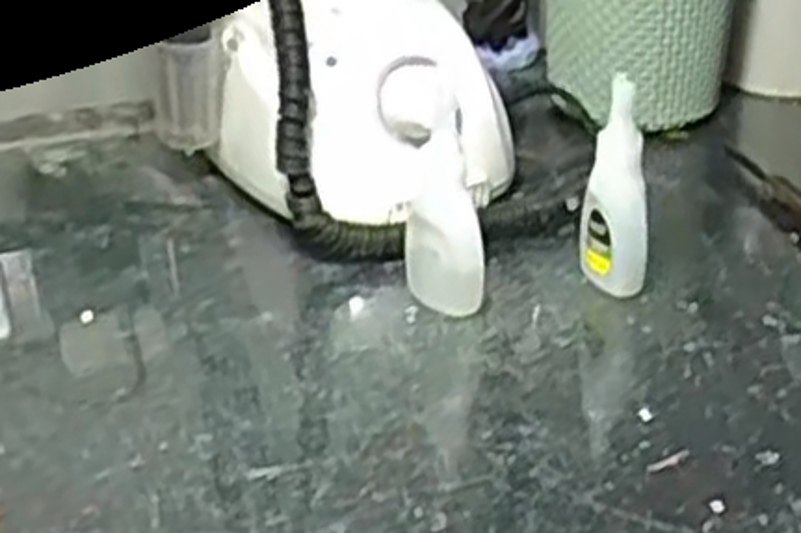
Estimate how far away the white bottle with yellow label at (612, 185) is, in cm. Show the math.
Edge pixels: (614, 74), (614, 297)
Real span ≈ 8.6 cm
Span in the image = 297 − 74 = 223 px
Focal length ≈ 1310 px
Distance = focal length × real span ÷ span in the image = 1310 × 8.6 ÷ 223 = 50.5 cm
